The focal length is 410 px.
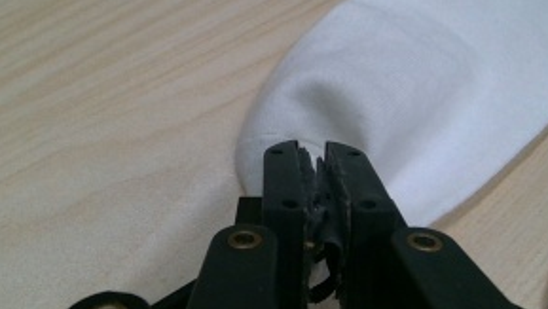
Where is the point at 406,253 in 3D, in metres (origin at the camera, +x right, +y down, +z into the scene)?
(0.021, 0.016, 0.066)

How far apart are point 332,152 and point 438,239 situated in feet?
0.106

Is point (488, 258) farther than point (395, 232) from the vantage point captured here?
Yes

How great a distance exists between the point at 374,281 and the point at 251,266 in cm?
2.6

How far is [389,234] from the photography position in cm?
7.2

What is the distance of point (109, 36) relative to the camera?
0.142 m

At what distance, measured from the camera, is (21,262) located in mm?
102

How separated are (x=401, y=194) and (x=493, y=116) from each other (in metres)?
0.042

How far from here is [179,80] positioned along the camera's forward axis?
13.4 centimetres

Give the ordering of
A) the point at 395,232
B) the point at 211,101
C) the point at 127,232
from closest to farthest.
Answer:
the point at 395,232 < the point at 127,232 < the point at 211,101

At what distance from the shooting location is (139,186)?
0.377 ft

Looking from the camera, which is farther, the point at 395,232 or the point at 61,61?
the point at 61,61

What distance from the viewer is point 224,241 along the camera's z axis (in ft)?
0.226

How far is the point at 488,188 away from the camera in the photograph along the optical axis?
0.113m

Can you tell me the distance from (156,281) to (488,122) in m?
0.099

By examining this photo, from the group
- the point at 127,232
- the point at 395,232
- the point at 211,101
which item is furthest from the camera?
the point at 211,101

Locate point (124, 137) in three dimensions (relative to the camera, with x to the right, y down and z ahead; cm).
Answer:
(-4.4, -0.5, 12.2)

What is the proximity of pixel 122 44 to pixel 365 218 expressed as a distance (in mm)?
107

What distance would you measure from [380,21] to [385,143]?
5.2 centimetres

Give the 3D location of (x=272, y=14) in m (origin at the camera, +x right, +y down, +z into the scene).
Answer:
(-0.001, -0.052, 0.153)

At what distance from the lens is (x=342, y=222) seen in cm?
8.0

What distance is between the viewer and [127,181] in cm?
11.5

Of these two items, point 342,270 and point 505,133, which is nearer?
point 342,270
